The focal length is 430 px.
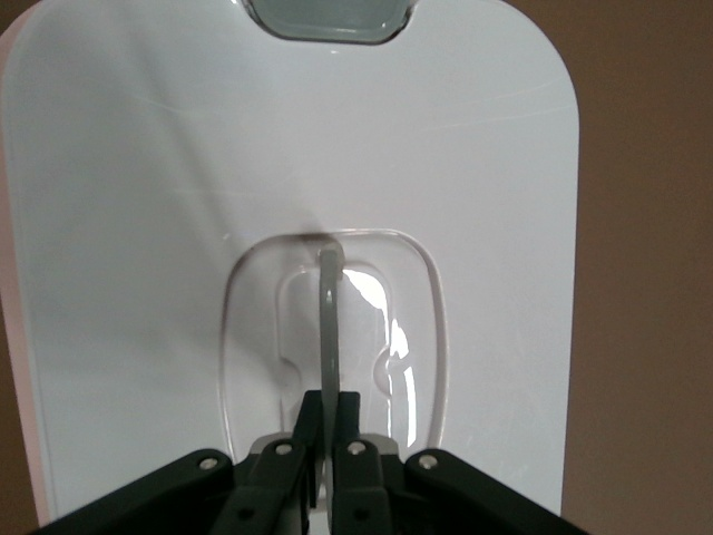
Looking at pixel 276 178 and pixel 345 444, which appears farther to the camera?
pixel 276 178

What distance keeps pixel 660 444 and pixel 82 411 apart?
452 mm

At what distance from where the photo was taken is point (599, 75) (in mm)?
338

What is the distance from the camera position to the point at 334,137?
0.621 ft

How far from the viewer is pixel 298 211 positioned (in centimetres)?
19.1

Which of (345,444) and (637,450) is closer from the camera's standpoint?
(345,444)

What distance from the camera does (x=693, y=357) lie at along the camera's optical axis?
1.259 ft

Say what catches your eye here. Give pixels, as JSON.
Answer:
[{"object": "clear handle", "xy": [330, 323]}]

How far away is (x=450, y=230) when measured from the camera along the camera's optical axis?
0.21 metres

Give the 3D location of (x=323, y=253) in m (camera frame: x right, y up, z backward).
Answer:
(-0.016, 0.008, -0.186)

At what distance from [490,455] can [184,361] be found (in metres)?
0.16

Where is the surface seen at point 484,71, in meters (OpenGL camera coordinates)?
(0.057, 0.092, -0.197)

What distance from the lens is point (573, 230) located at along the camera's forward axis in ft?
0.71

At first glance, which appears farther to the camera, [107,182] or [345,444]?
[107,182]

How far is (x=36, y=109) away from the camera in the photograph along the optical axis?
160 mm

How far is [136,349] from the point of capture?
0.598 ft

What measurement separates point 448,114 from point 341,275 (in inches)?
3.49

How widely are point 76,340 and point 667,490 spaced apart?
0.49 metres
